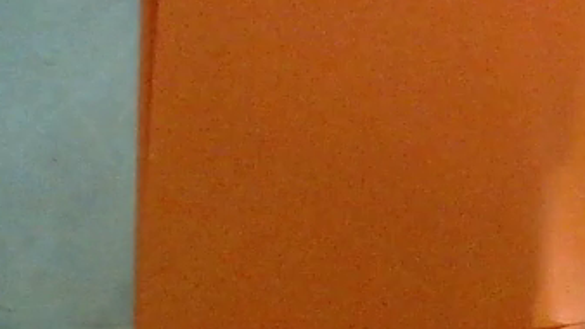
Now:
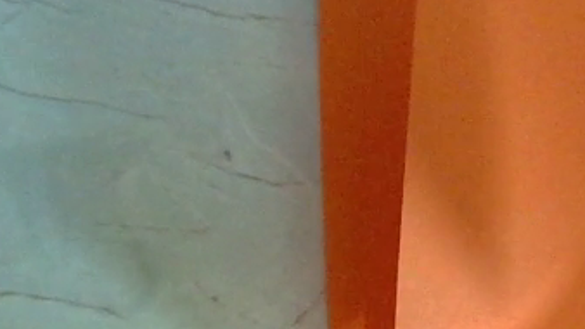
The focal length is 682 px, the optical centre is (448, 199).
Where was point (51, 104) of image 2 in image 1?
out of view
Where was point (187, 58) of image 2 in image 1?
out of view
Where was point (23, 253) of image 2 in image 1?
out of view
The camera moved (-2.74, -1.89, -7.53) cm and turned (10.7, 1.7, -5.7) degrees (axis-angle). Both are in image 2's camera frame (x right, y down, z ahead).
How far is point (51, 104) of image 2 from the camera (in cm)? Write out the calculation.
Same point in image 1: out of view, so can't triangulate
Depth ~ 8.2 cm
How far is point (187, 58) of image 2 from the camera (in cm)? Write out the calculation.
Same point in image 1: out of view, so can't triangulate
Depth ~ 9.1 cm
